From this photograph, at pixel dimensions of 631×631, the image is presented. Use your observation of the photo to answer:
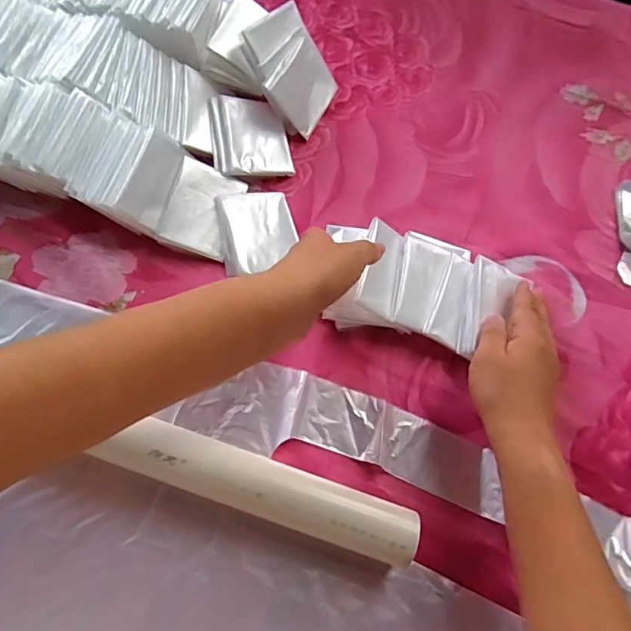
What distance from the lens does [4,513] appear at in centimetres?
33.2

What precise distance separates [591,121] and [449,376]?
34.4cm

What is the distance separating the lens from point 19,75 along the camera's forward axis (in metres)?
0.42

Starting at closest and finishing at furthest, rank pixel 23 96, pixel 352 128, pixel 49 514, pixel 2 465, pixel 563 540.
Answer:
pixel 2 465, pixel 563 540, pixel 49 514, pixel 23 96, pixel 352 128

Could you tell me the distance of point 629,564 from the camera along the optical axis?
373 millimetres

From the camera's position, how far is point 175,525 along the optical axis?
0.35 metres

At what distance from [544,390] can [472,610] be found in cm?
16.8

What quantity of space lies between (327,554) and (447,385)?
169 mm

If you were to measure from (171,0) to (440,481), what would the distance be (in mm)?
496

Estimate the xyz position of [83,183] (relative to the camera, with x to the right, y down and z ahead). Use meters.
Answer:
(-0.201, -0.113, 0.398)

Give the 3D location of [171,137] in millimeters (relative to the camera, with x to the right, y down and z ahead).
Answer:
(-133, -161, 426)

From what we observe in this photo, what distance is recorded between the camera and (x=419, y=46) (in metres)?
0.56

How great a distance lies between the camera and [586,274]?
1.551ft

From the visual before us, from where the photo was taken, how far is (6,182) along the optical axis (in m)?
0.40

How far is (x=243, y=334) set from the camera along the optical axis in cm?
27.5

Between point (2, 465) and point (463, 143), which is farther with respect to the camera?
point (463, 143)

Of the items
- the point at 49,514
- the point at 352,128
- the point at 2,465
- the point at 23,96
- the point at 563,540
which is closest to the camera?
the point at 2,465

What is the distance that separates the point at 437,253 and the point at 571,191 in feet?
0.60

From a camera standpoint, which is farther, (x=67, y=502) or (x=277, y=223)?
(x=277, y=223)

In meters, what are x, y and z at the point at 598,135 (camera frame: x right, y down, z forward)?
(0.299, -0.193, 0.536)

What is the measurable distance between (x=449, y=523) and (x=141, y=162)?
38.9 cm

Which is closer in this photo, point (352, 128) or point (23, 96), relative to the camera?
point (23, 96)

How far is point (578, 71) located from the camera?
22.29 inches
